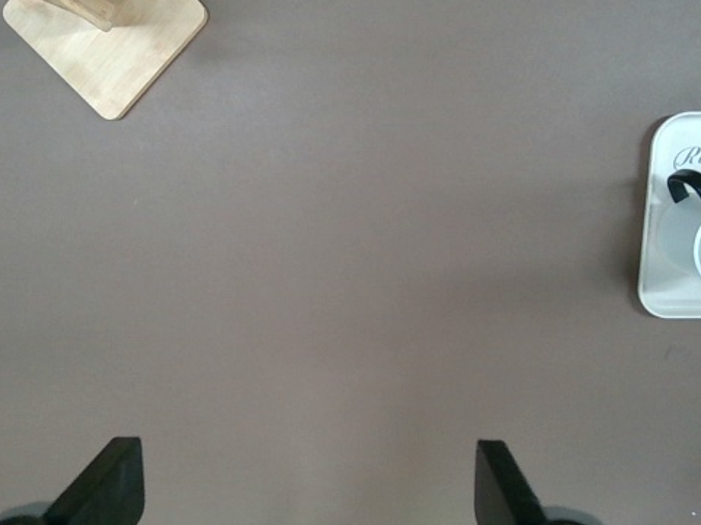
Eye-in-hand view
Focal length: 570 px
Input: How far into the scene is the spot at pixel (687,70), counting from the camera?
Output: 22.8 in
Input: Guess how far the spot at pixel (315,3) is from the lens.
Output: 22.8 in
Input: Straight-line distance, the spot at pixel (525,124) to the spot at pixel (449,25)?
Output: 5.1 in
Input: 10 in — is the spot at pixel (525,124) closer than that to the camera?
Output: no
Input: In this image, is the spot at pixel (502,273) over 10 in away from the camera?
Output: yes
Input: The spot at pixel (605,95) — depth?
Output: 23.1 in
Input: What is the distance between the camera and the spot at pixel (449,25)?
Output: 22.8 in
